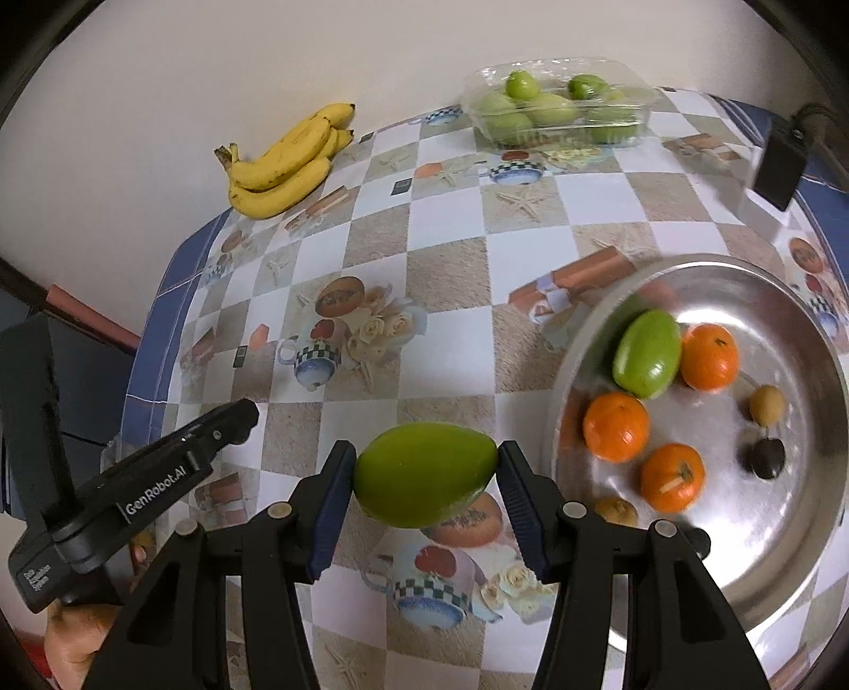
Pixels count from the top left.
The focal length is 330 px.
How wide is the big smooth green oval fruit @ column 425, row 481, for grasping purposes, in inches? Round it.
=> 2
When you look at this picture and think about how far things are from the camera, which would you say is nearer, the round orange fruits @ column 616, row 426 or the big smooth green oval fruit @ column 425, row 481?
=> big smooth green oval fruit
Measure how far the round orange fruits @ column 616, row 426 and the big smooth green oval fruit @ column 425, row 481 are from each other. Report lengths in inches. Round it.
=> 4
